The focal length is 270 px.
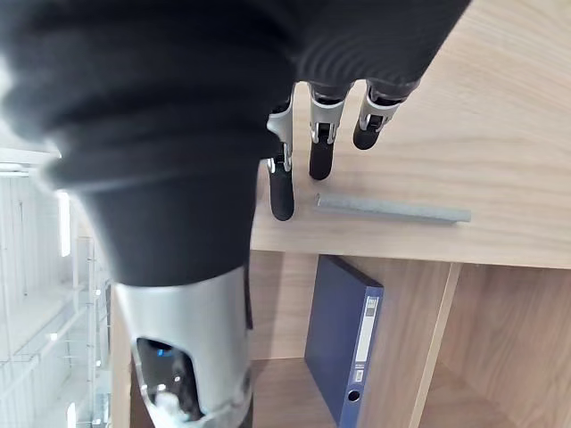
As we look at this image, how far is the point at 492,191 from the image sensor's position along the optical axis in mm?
286

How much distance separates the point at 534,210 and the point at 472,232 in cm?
9.7

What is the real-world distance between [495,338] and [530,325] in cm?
8.7

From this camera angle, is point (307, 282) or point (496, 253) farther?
point (307, 282)

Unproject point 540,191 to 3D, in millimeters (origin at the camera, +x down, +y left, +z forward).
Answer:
(-38, -303, 304)

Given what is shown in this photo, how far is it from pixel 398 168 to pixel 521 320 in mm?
576

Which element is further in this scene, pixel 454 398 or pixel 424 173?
pixel 454 398

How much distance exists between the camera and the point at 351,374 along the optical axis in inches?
18.81

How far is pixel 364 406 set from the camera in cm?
49.0

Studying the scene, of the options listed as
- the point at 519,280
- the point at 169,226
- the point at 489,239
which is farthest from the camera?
the point at 519,280

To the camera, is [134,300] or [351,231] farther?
[351,231]

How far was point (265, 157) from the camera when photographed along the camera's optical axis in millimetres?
58

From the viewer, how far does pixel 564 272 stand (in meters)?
0.499

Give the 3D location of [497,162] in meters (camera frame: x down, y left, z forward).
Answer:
(-0.066, -0.235, 0.284)

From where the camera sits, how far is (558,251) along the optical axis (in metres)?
0.326

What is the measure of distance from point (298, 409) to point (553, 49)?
25.41 inches

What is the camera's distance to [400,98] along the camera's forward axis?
115mm

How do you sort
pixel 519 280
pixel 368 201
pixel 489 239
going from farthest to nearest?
pixel 519 280 → pixel 489 239 → pixel 368 201

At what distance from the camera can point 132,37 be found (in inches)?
1.64

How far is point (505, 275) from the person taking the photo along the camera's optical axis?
0.601 m

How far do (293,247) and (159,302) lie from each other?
191mm

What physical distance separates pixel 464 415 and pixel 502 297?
270mm

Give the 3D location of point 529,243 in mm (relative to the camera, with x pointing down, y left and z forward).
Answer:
(23, -294, 308)
